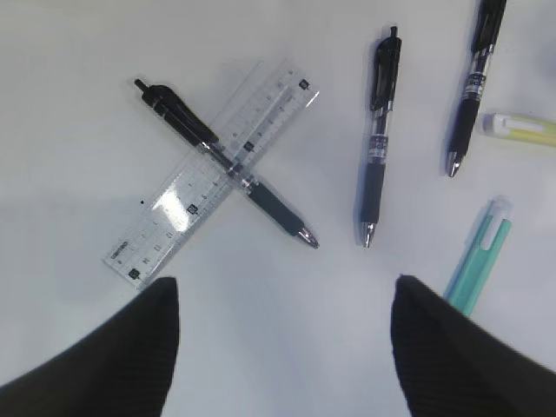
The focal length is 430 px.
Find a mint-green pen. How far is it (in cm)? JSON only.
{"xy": [480, 260], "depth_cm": 28.2}
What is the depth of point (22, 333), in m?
0.237
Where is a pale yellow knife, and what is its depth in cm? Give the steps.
Position in the image: (520, 129)
Opposite edges: (517, 141), (521, 115)
Apparent span = sqrt((521 - 517)^2 + (141 - 115)^2) = 26 px
True span: about 1.8 cm
Distance = focal length * true span / apparent span = 430 * 1.8 / 26 = 29.8 cm
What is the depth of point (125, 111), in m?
0.255
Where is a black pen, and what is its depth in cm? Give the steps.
Position in the image: (269, 201)
Opposite edges: (148, 86), (318, 246)
Apparent span = sqrt((318 - 148)^2 + (246 - 86)^2) = 233 px
True span: about 14.0 cm
Distance = focal length * true span / apparent span = 430 * 14.0 / 233 = 25.8 cm
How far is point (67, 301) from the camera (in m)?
0.242
